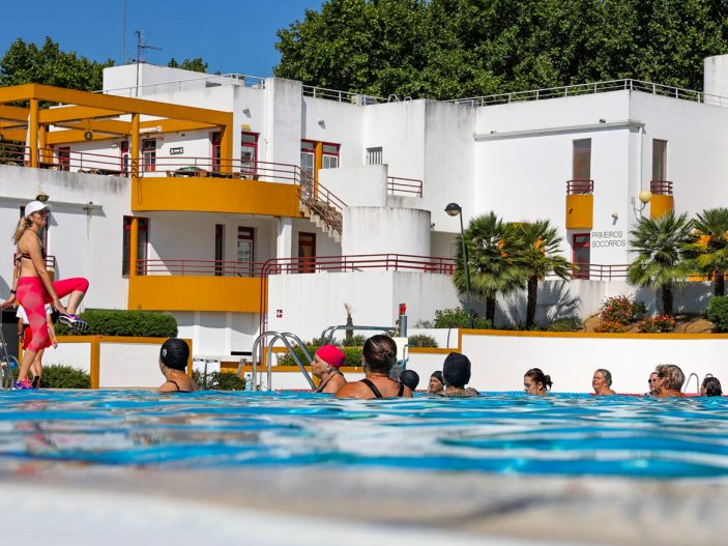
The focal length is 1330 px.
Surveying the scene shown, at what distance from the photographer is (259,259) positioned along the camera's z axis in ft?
141

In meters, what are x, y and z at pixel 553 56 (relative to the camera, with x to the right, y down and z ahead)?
(7.77, -8.88, 54.52)

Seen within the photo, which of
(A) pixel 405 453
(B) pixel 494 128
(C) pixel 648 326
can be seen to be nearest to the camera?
(A) pixel 405 453

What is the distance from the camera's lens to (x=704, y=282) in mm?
37605

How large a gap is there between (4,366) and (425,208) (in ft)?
91.5

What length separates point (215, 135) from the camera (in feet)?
140

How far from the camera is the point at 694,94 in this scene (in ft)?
158

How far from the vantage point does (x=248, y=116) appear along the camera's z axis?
41.9m

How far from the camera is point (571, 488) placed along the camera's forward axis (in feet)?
14.6

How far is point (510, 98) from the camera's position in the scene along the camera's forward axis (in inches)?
1989

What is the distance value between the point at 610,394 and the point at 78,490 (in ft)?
44.0

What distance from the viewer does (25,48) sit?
211 feet

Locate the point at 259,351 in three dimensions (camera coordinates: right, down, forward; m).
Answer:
(-2.80, 2.11, 35.80)

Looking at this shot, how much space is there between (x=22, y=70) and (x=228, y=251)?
26244mm

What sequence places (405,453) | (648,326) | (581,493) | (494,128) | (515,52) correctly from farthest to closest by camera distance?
(515,52) → (494,128) → (648,326) → (405,453) → (581,493)

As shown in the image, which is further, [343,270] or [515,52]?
[515,52]

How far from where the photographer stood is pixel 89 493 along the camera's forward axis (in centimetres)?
437

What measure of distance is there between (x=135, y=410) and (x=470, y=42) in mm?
50016

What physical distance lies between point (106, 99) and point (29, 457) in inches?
1360

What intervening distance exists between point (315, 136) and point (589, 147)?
29.3 ft

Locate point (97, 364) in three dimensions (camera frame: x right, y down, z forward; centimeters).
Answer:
(-625, 214, 3157)

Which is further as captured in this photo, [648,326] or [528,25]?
[528,25]

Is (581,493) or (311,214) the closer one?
(581,493)
